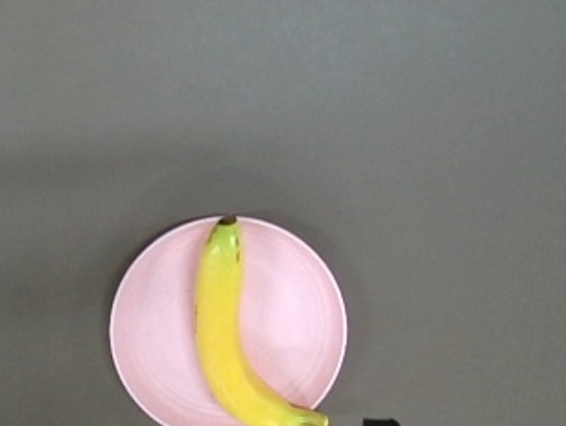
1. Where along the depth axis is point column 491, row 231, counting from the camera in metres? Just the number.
0.631
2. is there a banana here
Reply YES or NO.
YES
